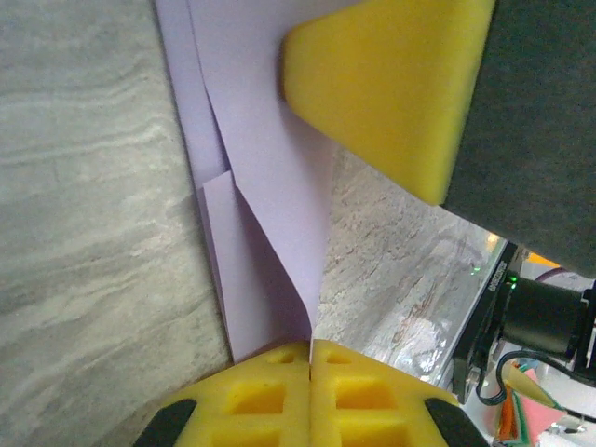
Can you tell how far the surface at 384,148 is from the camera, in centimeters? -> Close to 6.2 centimeters.
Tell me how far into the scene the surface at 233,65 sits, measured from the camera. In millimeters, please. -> It's roughly 67 millimeters from the lens.
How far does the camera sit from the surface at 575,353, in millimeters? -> It's roughly 290 millimeters from the lens.
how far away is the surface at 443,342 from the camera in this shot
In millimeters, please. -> Close to 241 millimeters.
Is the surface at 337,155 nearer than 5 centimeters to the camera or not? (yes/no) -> No
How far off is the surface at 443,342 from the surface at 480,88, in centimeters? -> They're about 22.4 centimeters apart.
